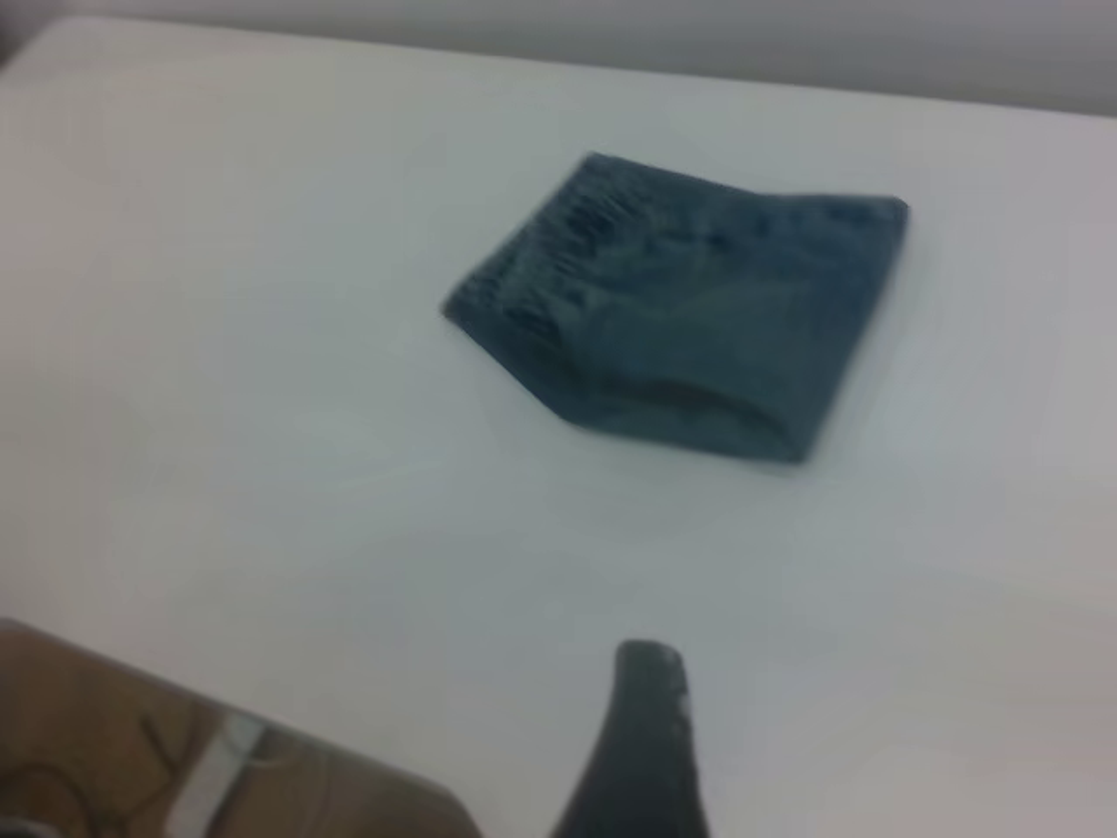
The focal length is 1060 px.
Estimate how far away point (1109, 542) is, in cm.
55.6
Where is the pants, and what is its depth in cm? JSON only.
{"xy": [690, 334], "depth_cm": 63.1}
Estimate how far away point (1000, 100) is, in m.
0.835
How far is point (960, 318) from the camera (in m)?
0.663
